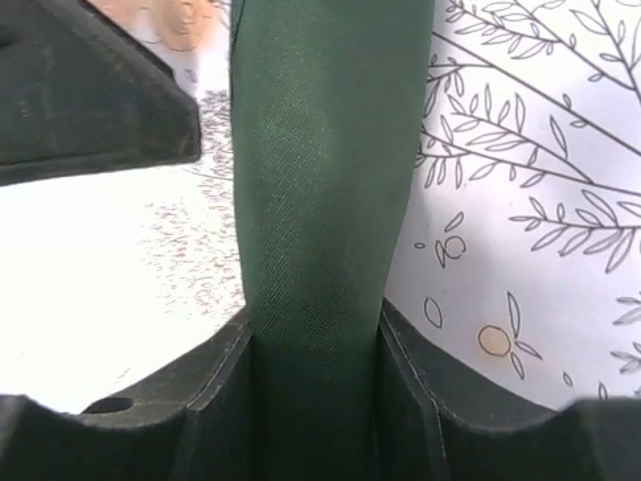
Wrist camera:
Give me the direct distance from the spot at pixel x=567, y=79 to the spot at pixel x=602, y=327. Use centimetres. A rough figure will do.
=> ~6 centimetres
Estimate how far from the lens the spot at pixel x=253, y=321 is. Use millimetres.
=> 118 millimetres.
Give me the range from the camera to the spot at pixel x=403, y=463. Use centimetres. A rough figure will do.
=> 9 centimetres.
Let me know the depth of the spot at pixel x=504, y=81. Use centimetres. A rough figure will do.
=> Looks like 12 centimetres.
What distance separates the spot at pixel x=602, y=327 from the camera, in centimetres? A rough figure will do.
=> Roughly 12 centimetres.
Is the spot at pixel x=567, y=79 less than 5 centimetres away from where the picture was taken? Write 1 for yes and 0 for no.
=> 0
